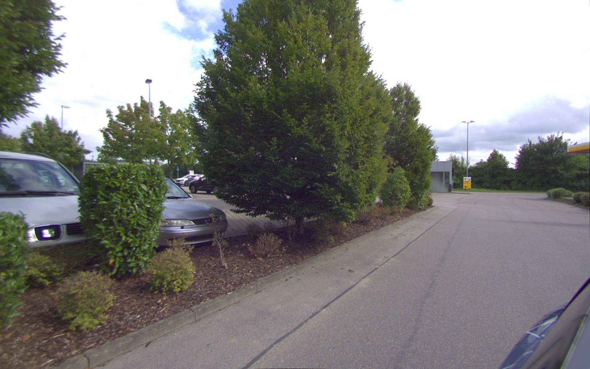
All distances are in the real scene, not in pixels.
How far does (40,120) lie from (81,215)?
126 feet

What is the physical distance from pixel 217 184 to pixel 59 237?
313 centimetres

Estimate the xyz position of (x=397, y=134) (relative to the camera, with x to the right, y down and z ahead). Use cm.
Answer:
(476, -198, 1359)

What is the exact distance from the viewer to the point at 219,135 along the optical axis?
568 centimetres

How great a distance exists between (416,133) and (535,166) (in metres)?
54.2

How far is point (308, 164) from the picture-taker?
5.35m

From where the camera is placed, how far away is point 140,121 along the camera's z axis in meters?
22.7

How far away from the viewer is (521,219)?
1242 centimetres

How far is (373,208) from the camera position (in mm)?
11157

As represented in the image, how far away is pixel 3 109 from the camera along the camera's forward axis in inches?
98.4

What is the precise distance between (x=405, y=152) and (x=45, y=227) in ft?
42.1

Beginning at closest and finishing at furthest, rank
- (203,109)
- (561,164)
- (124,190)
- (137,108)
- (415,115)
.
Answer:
1. (124,190)
2. (203,109)
3. (415,115)
4. (137,108)
5. (561,164)

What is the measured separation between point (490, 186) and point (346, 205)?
62.5 meters

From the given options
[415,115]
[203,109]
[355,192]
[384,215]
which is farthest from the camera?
[415,115]

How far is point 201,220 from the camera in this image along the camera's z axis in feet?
18.2

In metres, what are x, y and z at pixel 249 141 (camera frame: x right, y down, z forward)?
(-0.76, -0.69, 5.57)

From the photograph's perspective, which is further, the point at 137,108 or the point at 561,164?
the point at 561,164

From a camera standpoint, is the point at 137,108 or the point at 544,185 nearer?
the point at 137,108

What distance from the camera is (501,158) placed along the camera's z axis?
184 ft

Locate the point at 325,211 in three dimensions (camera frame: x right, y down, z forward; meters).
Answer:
(0.64, 0.56, 5.73)

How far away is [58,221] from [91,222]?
396mm

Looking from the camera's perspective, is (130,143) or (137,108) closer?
(130,143)

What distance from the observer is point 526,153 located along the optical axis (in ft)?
181
